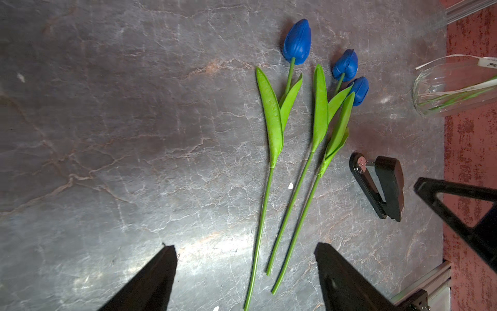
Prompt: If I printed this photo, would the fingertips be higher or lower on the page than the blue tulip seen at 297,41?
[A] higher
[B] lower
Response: B

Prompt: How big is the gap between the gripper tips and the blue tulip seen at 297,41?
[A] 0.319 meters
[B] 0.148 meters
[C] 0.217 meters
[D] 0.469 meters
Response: C

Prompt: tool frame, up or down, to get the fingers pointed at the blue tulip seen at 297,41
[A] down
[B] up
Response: B

